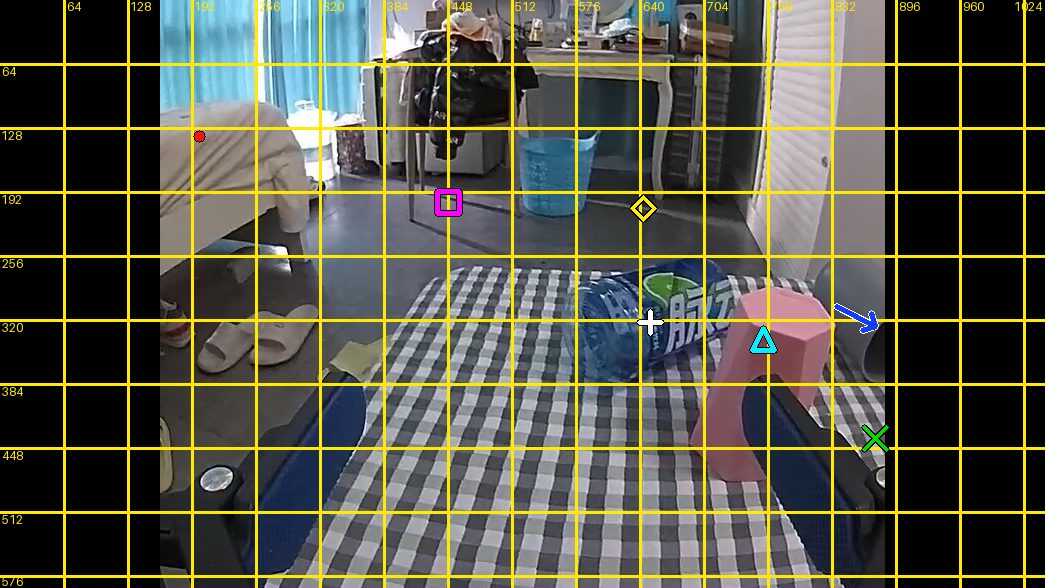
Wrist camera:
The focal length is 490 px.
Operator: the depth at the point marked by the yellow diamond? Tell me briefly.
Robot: That's 86 in.
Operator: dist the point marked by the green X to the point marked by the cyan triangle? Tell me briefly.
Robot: ~6 in
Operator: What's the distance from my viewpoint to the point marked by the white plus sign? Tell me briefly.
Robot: It's roughly 11 in from the lens.
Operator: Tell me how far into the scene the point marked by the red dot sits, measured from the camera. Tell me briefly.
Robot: About 43 in from the camera.
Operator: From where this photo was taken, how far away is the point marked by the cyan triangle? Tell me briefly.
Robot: Its depth is about 8 in.
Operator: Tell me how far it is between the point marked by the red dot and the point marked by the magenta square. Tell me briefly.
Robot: About 49 in, straight-line.
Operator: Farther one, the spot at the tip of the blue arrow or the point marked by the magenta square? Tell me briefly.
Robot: It would be the point marked by the magenta square.
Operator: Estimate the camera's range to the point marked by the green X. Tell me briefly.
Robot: 10 in.
